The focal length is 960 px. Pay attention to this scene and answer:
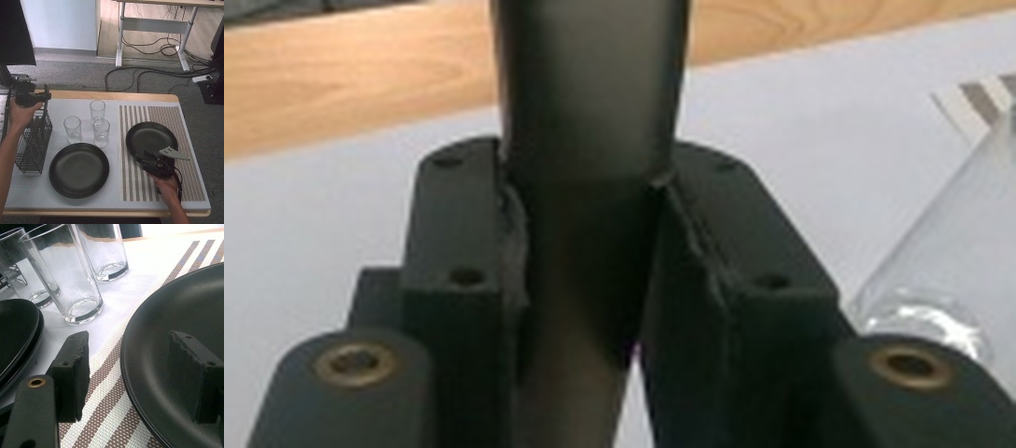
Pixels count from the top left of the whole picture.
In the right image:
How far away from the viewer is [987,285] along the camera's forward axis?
10.22 inches

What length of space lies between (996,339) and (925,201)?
120 mm

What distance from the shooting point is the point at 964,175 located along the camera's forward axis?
0.878ft

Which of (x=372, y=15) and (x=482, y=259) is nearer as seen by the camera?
(x=482, y=259)

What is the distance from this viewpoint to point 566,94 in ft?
0.30

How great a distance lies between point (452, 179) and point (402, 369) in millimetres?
31

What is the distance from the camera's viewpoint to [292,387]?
0.07m

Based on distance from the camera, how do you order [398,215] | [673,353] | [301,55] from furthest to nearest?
[301,55]
[398,215]
[673,353]

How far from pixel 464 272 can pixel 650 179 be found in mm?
24

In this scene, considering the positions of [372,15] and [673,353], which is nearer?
[673,353]

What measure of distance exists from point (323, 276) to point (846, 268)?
182 mm

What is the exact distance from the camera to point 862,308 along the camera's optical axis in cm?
31.1

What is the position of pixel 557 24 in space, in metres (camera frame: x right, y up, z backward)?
(-0.006, 0.018, -0.087)

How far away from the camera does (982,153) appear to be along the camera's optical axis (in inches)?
10.16

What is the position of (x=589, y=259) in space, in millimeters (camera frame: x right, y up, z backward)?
(-3, -4, -100)

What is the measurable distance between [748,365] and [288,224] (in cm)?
25.3

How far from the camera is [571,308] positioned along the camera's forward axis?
0.10 metres

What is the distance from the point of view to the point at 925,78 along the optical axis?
0.42 meters

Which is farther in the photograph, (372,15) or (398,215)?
(372,15)

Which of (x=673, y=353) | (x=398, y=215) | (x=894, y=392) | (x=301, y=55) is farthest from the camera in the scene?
(x=301, y=55)

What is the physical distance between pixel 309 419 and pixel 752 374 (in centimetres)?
3.6

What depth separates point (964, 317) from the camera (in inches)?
10.62

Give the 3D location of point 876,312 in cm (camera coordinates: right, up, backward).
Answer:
(7.7, -2.7, -30.1)
